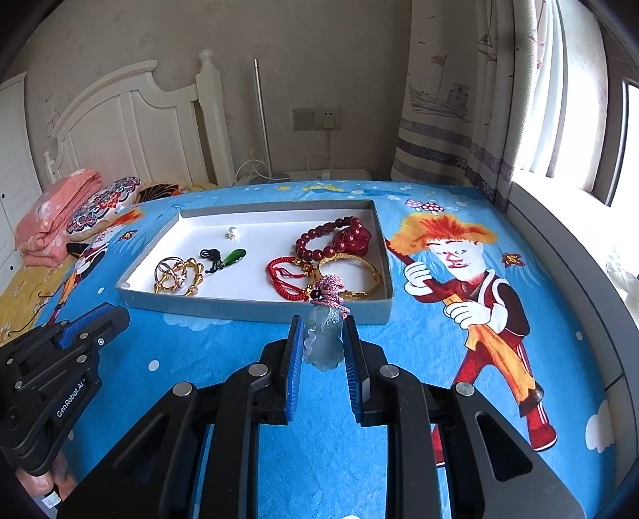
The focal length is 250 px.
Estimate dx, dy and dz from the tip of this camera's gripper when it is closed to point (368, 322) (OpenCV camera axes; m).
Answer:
(0.038, 0.013, 0.071)

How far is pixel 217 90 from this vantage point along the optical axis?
0.68m

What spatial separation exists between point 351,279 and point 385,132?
0.79 metres

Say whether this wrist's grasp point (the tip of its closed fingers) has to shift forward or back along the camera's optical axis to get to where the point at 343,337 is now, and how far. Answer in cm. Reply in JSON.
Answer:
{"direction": "back", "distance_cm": 2.2}

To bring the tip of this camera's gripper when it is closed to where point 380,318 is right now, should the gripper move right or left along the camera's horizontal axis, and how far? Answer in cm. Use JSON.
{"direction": "right", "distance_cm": 4.8}

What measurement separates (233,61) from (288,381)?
1028mm

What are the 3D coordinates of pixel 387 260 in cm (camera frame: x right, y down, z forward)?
(6.0, -0.3, 21.7)

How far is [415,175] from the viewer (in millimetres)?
585

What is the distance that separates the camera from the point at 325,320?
125mm

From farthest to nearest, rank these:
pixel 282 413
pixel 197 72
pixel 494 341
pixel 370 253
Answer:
pixel 197 72 > pixel 370 253 > pixel 494 341 > pixel 282 413

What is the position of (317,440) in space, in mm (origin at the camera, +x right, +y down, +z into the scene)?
(-2, 119, 134)

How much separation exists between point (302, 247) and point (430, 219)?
19.7 cm

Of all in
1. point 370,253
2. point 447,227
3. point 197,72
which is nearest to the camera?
point 370,253

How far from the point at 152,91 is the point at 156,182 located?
0.44 m

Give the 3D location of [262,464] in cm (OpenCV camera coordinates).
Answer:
(-3.9, 13.3, 12.0)

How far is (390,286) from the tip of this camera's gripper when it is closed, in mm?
88

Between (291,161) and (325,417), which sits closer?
(325,417)

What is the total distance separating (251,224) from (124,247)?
0.806ft

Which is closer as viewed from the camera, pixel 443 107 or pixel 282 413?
pixel 282 413

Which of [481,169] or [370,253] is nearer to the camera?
[370,253]

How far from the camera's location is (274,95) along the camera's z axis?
2.434ft

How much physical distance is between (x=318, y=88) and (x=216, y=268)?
78.8 cm

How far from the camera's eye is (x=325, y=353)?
116 millimetres

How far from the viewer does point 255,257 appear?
282 mm

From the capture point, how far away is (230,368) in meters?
0.18

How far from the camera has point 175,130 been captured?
77.6 cm

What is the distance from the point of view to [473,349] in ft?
0.57
